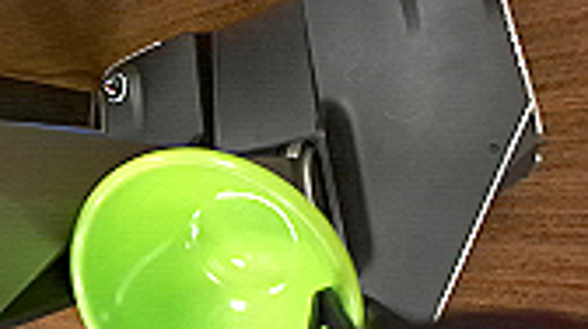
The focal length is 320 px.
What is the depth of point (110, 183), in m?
0.119
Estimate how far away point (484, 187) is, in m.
0.336
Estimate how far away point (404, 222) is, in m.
0.362
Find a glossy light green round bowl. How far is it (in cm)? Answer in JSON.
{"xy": [208, 250], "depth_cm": 16.7}
